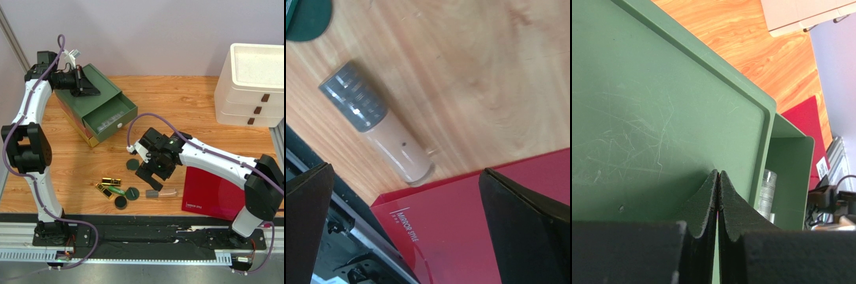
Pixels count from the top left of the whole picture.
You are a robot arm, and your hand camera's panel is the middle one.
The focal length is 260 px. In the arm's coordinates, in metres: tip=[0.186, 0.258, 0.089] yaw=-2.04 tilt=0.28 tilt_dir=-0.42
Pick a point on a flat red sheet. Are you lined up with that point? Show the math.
Flat red sheet: pixel (565, 181)
Where the gripper would land: (408, 108)
Offset right in the image ≈ 0.158 m
Offset up in the image ≈ -0.081 m
Image right, in the arm's axes = (cos(yaw), sin(yaw)) = (cos(-2.04), sin(-2.04)) = (-0.452, -0.892)
Image up, in the arm's axes = (-sin(yaw), cos(yaw)) = (0.892, -0.452)
Move = offset right × image right + offset up × image up = 0.158 × (-0.452, -0.892) + (-0.081) × (0.892, -0.452) = (-0.144, -0.104) m
New position = tip + move = (0.186, 0.258) + (-0.144, -0.104) = (0.042, 0.154) m
Distance to move = √((-0.144)² + (-0.104)²) = 0.178 m
Lined up (within 0.02 m)? 0.178 ≥ 0.02, so no
